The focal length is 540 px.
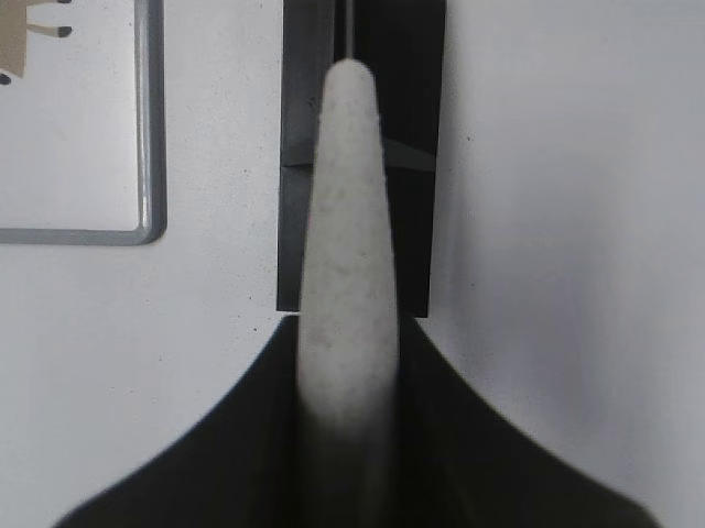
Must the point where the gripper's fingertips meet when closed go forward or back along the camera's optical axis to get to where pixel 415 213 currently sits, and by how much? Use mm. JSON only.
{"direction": "forward", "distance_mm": 154}

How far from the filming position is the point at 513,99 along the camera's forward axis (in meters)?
0.270

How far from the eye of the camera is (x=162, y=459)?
0.226 ft

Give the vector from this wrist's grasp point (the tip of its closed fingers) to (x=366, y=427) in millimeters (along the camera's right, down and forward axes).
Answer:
(3, 4, -36)

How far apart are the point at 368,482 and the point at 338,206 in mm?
46

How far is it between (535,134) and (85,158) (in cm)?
22.7

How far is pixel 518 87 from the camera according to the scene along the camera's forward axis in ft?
0.884

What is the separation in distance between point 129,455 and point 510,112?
0.897 ft

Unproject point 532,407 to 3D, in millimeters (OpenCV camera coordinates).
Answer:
(95, 88, 291)

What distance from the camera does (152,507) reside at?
0.188 feet

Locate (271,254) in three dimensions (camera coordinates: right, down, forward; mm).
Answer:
(-44, 6, 284)

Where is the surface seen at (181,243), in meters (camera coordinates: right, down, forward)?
(-0.091, 0.000, 0.284)

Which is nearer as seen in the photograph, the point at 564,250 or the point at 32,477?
the point at 564,250

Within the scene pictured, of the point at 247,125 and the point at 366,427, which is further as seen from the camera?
the point at 247,125

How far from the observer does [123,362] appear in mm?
293

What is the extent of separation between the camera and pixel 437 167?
0.905ft

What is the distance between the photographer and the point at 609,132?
0.888ft

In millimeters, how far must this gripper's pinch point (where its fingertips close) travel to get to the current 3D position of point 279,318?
173

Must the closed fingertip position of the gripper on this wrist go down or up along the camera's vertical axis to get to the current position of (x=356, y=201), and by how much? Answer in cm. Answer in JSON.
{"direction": "up", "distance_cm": 3.3}

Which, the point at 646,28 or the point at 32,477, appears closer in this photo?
the point at 646,28

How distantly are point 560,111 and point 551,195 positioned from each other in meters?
0.041

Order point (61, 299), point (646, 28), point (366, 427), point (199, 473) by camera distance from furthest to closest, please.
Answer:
point (61, 299) → point (646, 28) → point (366, 427) → point (199, 473)

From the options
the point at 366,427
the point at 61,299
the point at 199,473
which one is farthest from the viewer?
the point at 61,299

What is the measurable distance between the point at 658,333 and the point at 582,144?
107 mm

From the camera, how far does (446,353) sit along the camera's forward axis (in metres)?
0.288

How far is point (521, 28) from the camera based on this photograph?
0.266m

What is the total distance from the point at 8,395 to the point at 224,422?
284 mm
